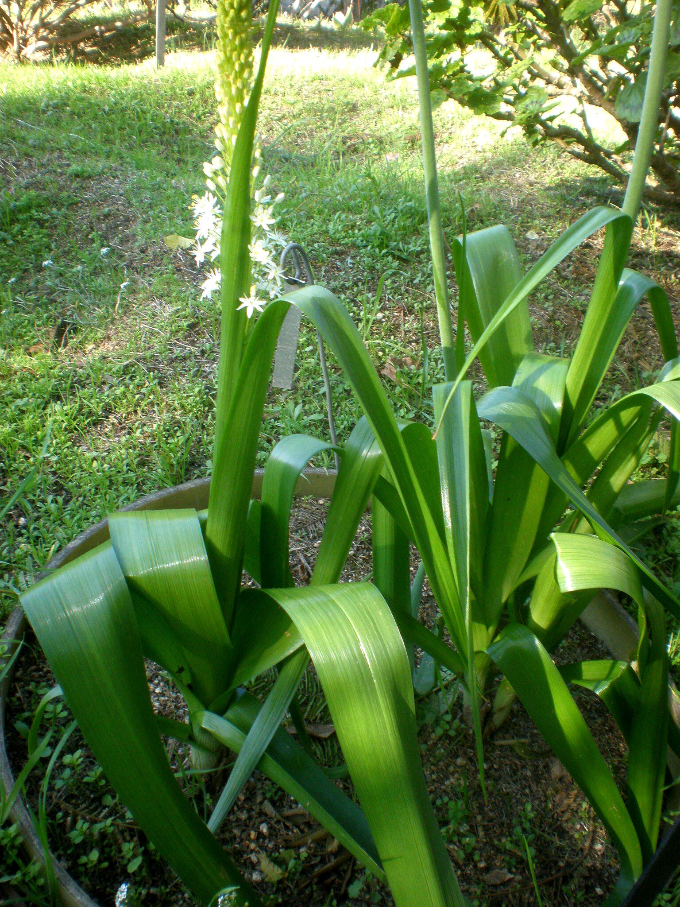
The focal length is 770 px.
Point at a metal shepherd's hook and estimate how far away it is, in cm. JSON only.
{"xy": [301, 280], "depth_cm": 84.1}
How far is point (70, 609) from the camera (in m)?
0.528
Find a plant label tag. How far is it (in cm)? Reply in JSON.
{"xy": [287, 346], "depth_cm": 79.7}
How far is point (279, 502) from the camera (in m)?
0.658
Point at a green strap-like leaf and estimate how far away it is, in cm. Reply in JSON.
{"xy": [465, 522], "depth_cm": 56.2}
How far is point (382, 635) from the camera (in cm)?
51.6
